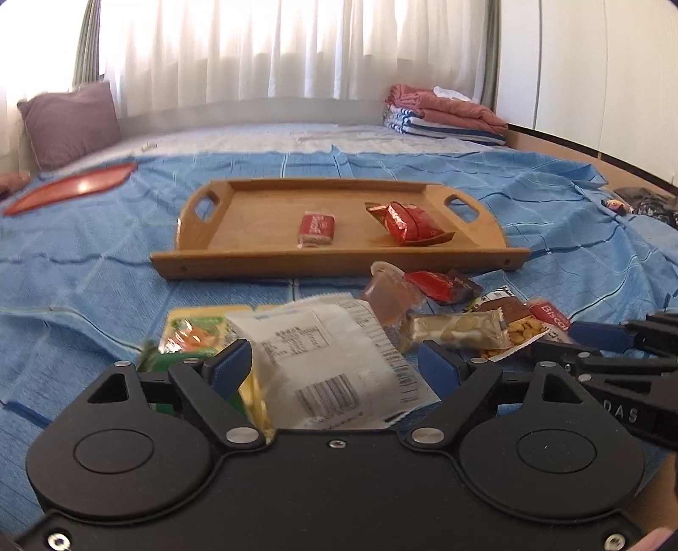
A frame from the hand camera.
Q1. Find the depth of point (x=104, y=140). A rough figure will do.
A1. Somewhere near 120 centimeters.

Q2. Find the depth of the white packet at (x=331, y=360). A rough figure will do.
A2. Somewhere near 15 centimeters.

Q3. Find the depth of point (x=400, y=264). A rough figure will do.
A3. Somewhere near 28 centimeters.

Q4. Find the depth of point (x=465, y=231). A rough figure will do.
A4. Somewhere near 37 centimeters.

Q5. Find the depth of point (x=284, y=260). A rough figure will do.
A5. Somewhere near 27 centimeters.

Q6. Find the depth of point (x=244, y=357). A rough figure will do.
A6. Somewhere near 13 centimeters.

